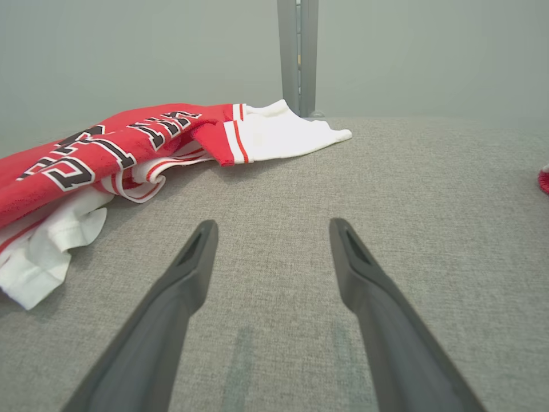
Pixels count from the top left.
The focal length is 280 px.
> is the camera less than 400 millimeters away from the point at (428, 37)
No.
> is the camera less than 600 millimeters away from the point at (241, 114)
Yes.
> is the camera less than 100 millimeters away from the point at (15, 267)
No.
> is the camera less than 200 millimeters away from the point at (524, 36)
No.
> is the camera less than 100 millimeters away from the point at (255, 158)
No.
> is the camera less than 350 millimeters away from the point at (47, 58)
No.
